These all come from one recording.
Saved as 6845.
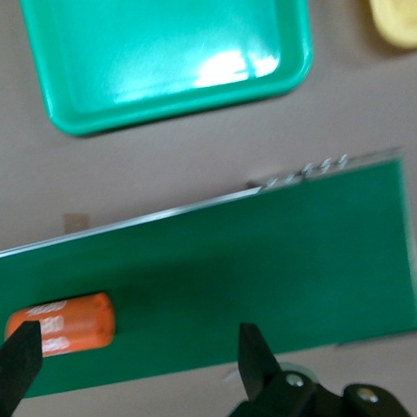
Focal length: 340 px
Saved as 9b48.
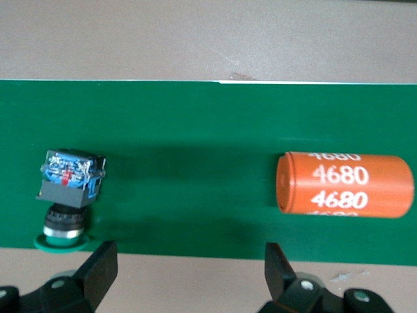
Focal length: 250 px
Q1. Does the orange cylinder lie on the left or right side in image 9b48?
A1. right

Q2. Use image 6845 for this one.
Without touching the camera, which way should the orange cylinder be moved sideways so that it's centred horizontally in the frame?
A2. right

